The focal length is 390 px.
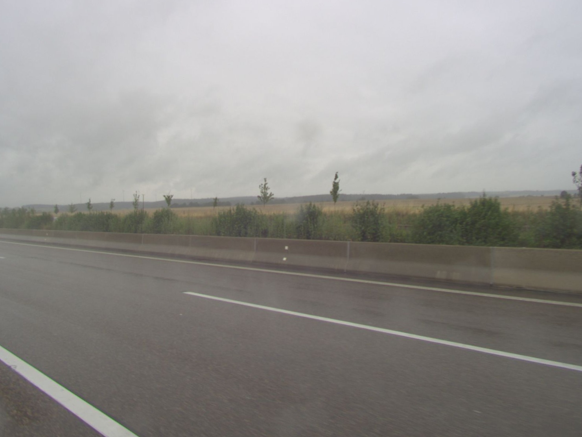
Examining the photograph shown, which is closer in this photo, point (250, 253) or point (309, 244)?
point (309, 244)

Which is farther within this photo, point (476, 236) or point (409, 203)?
point (409, 203)

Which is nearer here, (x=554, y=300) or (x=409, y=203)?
(x=554, y=300)

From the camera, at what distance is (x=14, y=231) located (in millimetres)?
28370

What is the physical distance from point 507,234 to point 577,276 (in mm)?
1574

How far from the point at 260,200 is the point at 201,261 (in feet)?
104

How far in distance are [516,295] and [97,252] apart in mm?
16212

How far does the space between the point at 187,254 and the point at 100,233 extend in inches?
301

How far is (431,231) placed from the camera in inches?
405

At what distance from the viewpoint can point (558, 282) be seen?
26.8ft

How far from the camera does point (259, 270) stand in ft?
37.0

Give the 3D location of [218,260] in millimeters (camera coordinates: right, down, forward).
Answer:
(-2595, 1448, 13898)

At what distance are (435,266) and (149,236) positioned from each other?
12.3 metres

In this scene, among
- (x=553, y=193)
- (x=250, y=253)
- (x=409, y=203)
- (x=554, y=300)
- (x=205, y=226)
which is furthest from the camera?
(x=409, y=203)

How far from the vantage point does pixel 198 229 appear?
15336 millimetres

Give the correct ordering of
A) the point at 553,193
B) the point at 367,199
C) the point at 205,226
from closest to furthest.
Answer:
the point at 553,193
the point at 367,199
the point at 205,226

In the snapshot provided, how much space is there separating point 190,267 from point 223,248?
2692 millimetres

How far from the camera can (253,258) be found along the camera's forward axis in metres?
13.0

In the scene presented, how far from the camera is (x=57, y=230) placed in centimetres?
2433

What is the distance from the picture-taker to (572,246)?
853cm

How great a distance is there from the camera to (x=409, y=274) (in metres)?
9.87

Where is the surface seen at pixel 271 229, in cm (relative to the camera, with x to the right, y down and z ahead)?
(-71, 38, 1369)

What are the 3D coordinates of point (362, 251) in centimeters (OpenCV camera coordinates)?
(192, 87, 1081)
